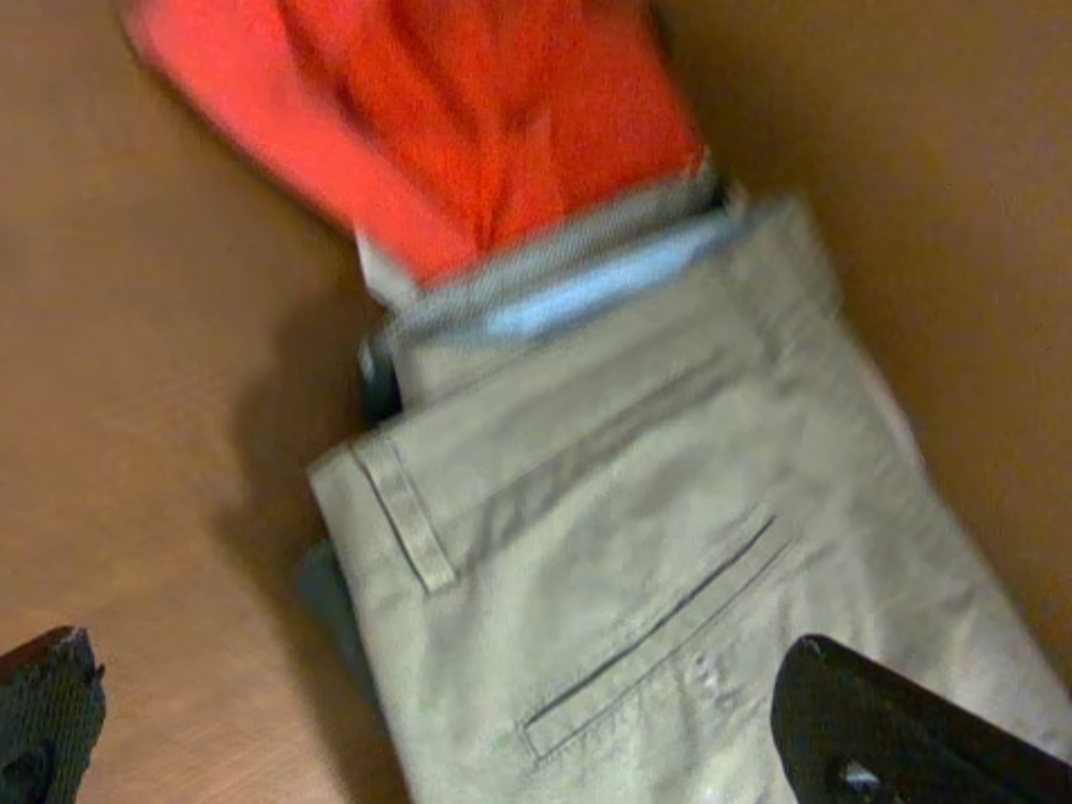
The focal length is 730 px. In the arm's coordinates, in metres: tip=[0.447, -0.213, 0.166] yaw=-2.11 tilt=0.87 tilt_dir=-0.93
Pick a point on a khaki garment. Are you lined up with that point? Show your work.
Khaki garment: pixel (650, 508)
Where the gripper would land if lowered vertically: (229, 669)
Gap right in the image: about 0.141 m
Gap up in the image: about 0.058 m
Image right, in the arm's axes = (cos(yaw), sin(yaw)) = (cos(-2.11), sin(-2.11)) = (-0.513, -0.858)
Image up, in the arm's axes = (-sin(yaw), cos(yaw)) = (0.858, -0.513)
Move = gap right * image right + gap up * image up = 0.141 * (-0.513, -0.858) + 0.058 * (0.858, -0.513) = (-0.023, -0.151) m
Goal = tip + move = (0.447, -0.213) + (-0.023, -0.151) = (0.424, -0.364) m
Distance to move = sqrt((-0.023)^2 + (-0.151)^2) = 0.153 m
Lined up (within 0.02 m)? 0.153 >= 0.02, so no
